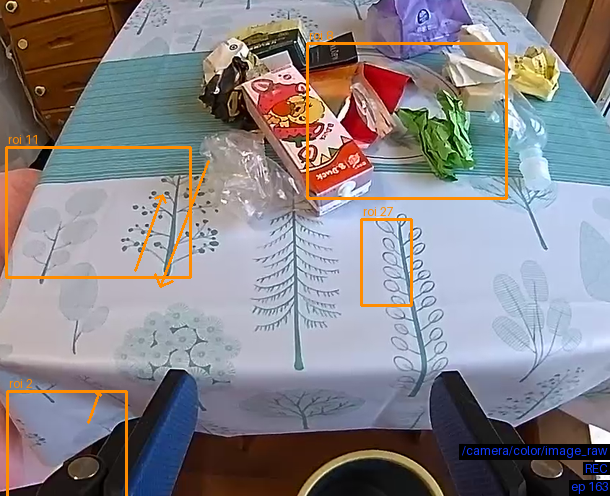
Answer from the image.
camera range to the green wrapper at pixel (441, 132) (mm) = 355
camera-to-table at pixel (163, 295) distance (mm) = 297
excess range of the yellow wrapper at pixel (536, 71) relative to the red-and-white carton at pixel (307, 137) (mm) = 106
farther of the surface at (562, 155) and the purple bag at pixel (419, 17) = purple bag at pixel (419, 17)
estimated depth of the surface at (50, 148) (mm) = 1335
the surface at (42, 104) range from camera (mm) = 1136
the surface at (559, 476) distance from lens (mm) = 69
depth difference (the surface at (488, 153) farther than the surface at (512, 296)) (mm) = 89
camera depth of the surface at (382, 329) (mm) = 281
